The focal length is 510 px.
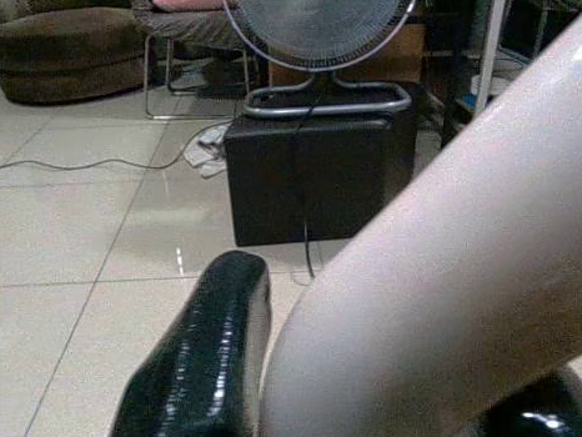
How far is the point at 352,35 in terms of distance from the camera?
3.481 ft

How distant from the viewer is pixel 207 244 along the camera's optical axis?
121.2 cm

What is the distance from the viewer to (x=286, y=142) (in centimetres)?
107.7

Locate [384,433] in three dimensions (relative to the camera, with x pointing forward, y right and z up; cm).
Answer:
(6.0, 1.1, -2.6)

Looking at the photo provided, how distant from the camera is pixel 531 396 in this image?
6.1cm

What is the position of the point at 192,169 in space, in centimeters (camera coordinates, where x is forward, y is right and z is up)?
(155.6, -30.1, 15.0)

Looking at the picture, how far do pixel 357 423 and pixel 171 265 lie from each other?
1123mm

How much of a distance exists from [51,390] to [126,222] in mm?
526

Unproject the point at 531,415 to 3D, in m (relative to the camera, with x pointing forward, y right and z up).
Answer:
(0.059, 0.029, -0.023)

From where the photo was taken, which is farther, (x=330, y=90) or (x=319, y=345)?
(x=330, y=90)

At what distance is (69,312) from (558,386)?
3.588 ft

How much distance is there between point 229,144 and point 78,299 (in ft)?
1.49

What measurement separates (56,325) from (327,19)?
831 millimetres

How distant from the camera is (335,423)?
60 millimetres

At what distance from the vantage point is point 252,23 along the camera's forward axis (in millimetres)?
1077

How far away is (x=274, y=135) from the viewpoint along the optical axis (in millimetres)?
1068

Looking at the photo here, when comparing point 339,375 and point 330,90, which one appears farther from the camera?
point 330,90

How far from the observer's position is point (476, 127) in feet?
0.20

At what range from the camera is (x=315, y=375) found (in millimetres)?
60

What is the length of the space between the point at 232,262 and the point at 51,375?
3.118 feet
